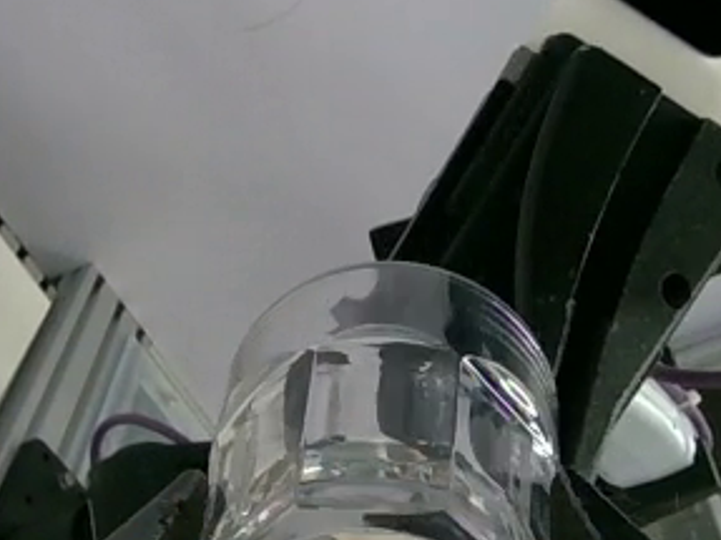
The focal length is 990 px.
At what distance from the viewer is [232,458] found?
142 millimetres

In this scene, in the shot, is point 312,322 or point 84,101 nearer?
point 312,322

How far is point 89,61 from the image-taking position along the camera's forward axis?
727 mm

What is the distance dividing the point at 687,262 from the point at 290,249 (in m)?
0.601

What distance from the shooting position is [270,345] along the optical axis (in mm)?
160

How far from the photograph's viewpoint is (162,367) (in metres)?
0.854

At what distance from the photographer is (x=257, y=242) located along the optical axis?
805 mm

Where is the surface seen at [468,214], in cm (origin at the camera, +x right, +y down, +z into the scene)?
(2.6, -1.3, 24.2)

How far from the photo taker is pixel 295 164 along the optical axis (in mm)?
768

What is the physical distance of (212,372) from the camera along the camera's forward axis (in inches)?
34.47

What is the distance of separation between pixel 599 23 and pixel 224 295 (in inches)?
24.02

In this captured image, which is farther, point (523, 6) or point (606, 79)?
point (523, 6)

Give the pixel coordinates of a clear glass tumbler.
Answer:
(373, 526)

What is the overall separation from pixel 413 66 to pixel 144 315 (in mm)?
311

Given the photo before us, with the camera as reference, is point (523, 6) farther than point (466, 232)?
Yes

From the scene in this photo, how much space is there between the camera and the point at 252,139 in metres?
0.758

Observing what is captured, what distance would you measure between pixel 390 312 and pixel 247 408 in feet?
0.089

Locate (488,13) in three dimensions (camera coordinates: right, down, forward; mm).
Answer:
(90, -177, 705)
